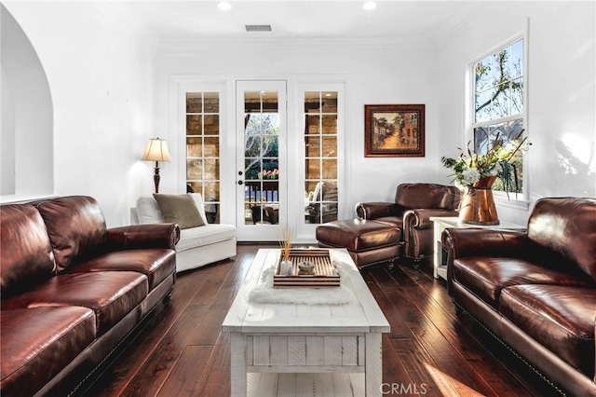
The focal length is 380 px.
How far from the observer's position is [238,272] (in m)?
3.93

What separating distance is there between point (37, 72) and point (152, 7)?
5.70 ft

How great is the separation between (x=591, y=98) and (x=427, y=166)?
278cm

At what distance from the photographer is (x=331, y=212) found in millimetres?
5562

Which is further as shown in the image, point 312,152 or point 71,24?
point 312,152

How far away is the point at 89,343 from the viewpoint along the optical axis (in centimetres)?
167

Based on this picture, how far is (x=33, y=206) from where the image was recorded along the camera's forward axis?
7.48ft

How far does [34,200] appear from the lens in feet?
9.09

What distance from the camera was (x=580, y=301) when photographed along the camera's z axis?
170cm

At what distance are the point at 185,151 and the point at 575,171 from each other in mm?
4524

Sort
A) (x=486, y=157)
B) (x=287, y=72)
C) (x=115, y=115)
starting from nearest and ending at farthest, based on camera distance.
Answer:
1. (x=486, y=157)
2. (x=115, y=115)
3. (x=287, y=72)

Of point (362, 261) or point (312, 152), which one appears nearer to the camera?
point (362, 261)

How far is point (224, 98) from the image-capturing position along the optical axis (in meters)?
5.45

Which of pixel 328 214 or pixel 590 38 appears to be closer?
pixel 590 38

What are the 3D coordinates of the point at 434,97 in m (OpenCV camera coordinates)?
(1.92, -1.42, 5.38)

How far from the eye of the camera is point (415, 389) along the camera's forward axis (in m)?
1.79

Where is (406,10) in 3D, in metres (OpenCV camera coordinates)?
(1.23, -2.13, 4.34)

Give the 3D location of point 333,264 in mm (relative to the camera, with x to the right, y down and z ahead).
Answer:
(226, 414, 2414)

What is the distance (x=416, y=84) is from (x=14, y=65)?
4583 mm

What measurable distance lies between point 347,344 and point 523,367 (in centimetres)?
109

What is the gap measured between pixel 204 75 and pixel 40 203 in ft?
11.2

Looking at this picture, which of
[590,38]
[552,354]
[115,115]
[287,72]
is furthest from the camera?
[287,72]

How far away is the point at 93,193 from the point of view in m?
3.69
